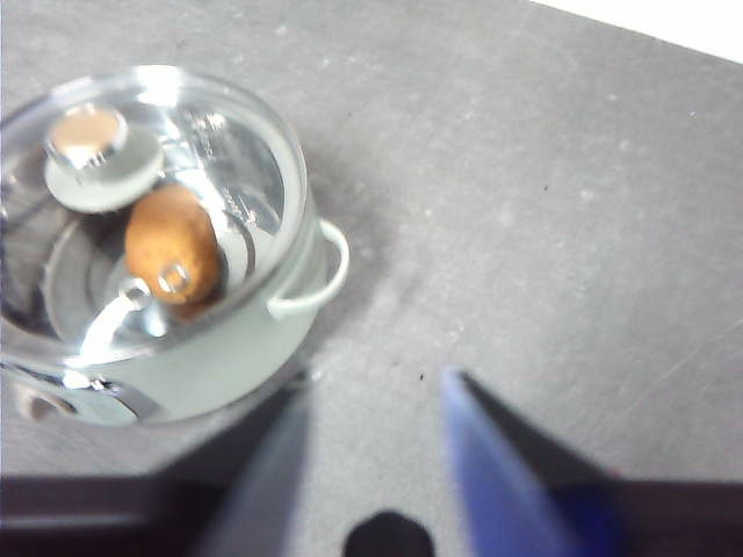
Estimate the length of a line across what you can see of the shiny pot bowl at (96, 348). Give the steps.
Physical size ≈ 25.8 cm
Edges: (173, 67), (175, 418)
Apparent size = √((175 − 173)² + (418 − 67)²) = 351 px
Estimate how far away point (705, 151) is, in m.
0.55
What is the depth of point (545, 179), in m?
0.53
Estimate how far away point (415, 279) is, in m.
0.47
